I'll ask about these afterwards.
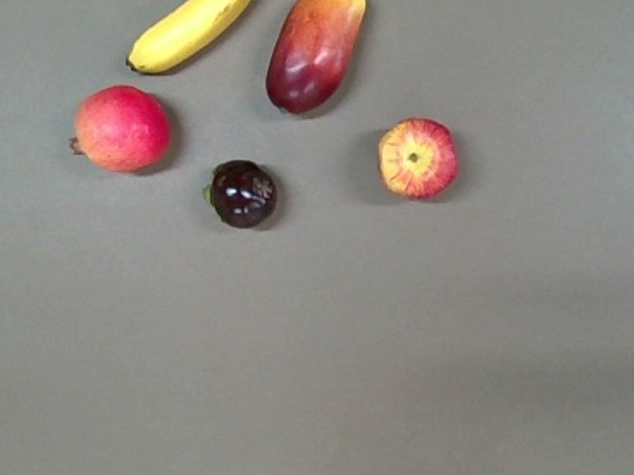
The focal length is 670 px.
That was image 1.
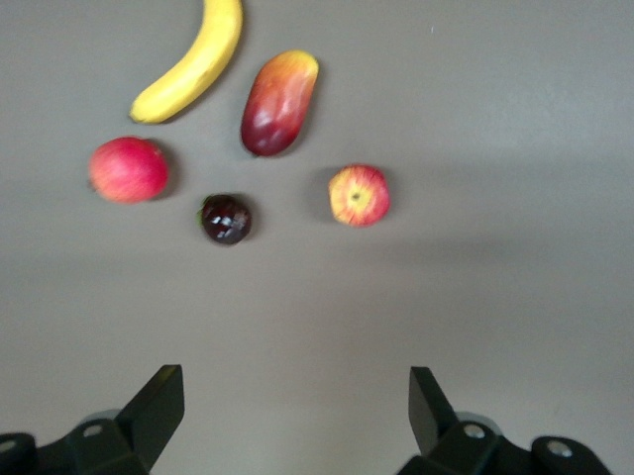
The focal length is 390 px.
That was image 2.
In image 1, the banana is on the left.
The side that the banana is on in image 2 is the left.
